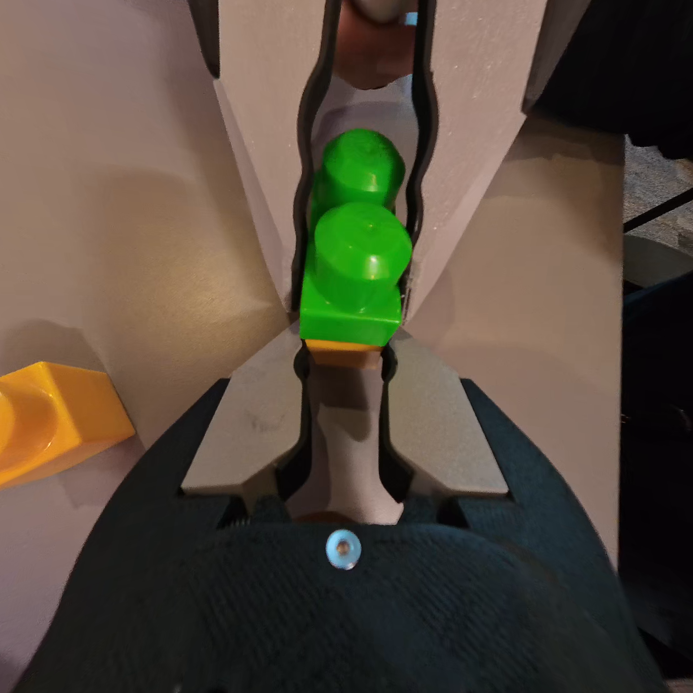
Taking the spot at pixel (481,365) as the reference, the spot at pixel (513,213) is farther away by 0.030 m.
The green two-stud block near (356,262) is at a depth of 0.077 m.
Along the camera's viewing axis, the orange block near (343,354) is 0.122 m out.
